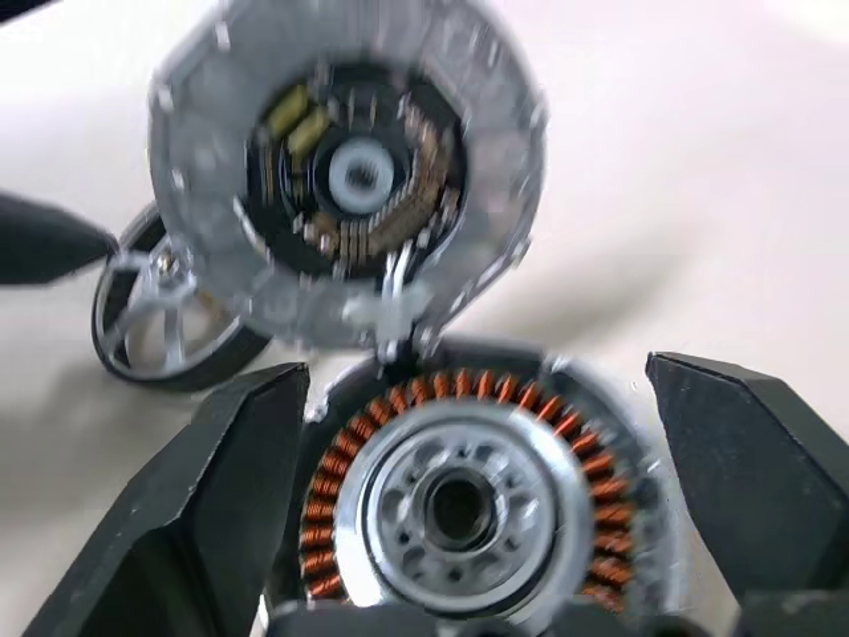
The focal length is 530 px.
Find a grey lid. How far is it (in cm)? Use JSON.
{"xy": [214, 89], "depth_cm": 11.1}
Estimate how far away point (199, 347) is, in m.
0.197
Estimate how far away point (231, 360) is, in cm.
18.1
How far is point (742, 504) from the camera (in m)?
0.075
